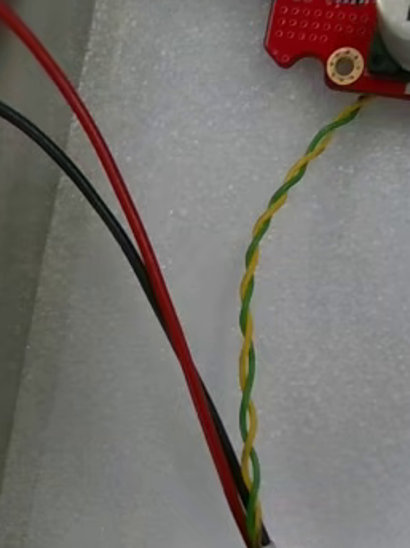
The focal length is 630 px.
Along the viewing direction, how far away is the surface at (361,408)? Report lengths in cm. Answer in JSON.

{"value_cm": 11.5}

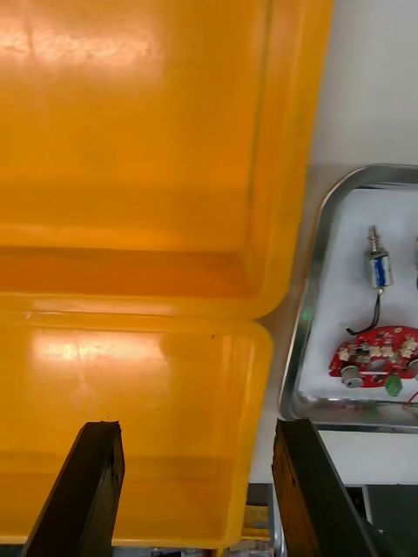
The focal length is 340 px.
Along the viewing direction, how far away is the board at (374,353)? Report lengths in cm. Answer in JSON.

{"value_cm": 30.7}

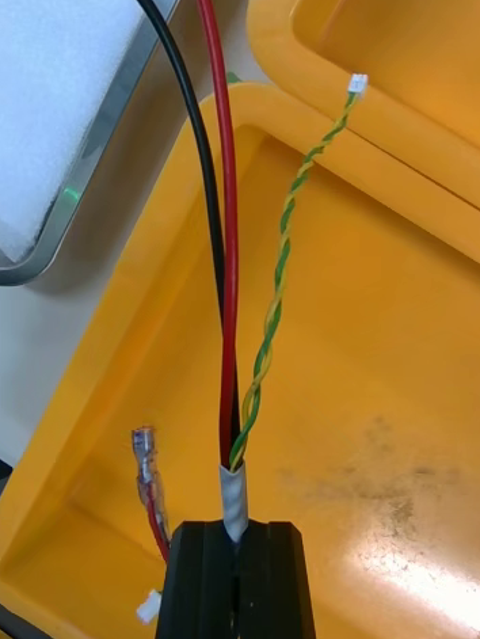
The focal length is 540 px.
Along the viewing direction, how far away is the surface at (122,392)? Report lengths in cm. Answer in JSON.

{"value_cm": 31.4}

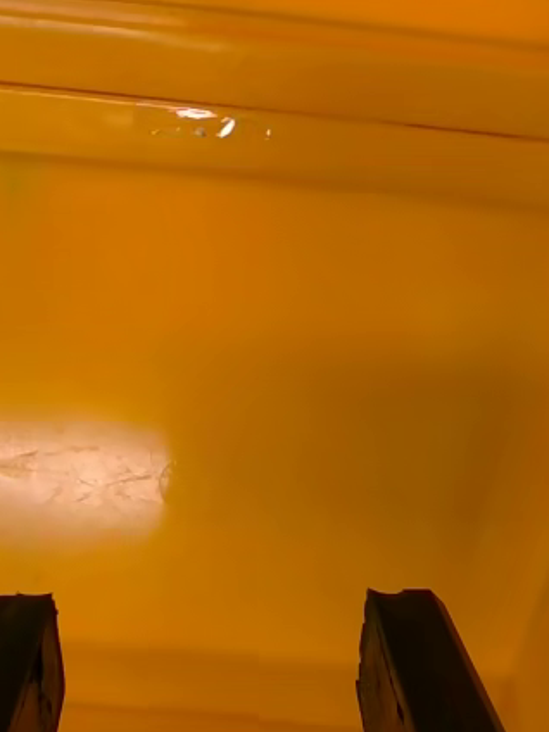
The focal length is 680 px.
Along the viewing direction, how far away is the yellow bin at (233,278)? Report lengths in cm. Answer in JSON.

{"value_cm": 23.3}

